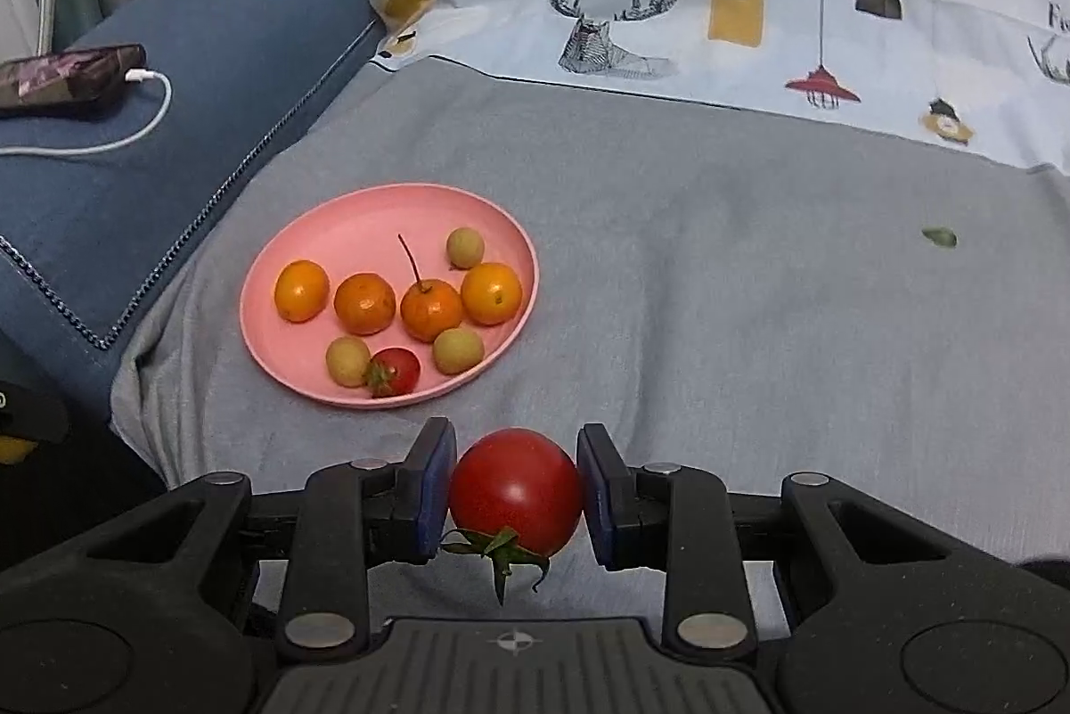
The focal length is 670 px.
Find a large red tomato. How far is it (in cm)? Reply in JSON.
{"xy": [516, 490], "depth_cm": 11.9}
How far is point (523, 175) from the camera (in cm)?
54.7
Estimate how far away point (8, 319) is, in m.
0.31
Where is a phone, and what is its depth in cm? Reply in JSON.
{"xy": [76, 84], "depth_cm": 38.0}
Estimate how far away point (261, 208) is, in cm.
49.6
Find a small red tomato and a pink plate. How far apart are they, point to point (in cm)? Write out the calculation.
Small red tomato: pixel (392, 373), depth: about 37.4 cm
Pink plate: pixel (347, 233), depth: about 48.7 cm
Gap in the image plane: about 10.5 cm
Depth gap = 48.7 - 37.4 = 11.3 cm
Straight-line distance = sqrt(gap in the image plane^2 + depth gap^2) = sqrt(10.5^2 + 11.3^2) = 15.4 cm
